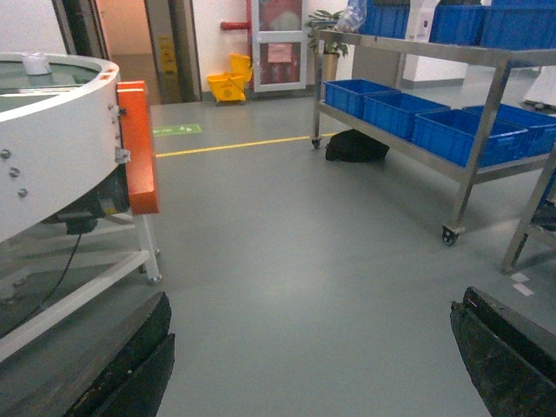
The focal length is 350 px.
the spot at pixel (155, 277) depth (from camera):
1.49 m
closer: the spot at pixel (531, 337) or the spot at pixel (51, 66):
The spot at pixel (531, 337)
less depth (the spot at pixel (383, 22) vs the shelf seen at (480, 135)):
The shelf seen at (480, 135)
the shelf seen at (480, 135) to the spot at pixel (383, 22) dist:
1.03 m
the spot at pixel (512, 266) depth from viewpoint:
1.58 m
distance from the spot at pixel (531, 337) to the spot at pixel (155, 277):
1.56 m
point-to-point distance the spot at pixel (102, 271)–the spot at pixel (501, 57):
1.78 m
